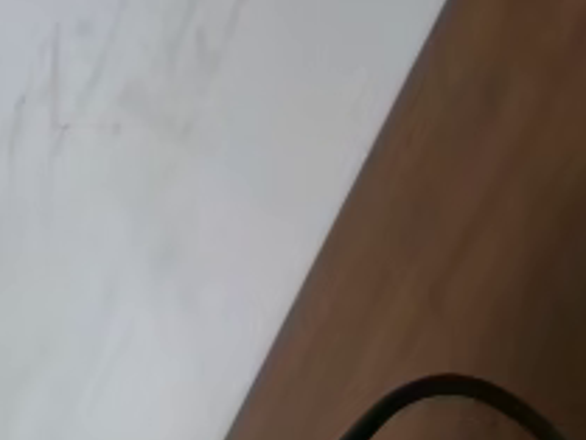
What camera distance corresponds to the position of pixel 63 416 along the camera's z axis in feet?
1.960

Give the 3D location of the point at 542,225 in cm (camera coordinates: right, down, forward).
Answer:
(11.3, 0.3, 42.5)

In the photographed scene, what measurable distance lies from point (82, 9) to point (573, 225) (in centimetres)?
25.1

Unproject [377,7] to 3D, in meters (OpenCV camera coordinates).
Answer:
(0.044, -0.113, 0.503)

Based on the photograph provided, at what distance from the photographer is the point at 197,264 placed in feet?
1.847

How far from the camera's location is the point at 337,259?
22.32 inches

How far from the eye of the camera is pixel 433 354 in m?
0.476

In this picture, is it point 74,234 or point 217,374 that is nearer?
point 74,234

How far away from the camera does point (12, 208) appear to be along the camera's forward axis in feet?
1.618

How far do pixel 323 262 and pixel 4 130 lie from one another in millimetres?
215

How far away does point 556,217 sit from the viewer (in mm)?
419

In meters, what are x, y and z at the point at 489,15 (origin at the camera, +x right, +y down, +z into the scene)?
(0.099, -0.103, 0.480)

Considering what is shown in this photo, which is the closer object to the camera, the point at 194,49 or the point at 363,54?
the point at 194,49

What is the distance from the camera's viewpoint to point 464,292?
46.3 centimetres

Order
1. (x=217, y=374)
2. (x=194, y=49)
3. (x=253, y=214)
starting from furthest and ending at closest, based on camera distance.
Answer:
(x=217, y=374)
(x=253, y=214)
(x=194, y=49)

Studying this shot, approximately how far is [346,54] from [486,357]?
184mm

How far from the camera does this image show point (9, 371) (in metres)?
0.558

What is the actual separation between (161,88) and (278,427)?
0.243m

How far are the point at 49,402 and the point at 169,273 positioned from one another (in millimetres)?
125

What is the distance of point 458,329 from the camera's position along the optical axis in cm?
46.2

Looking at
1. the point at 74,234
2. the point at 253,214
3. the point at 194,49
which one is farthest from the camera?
the point at 253,214

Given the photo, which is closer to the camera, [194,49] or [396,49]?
[194,49]

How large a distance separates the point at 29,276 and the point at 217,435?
0.698ft
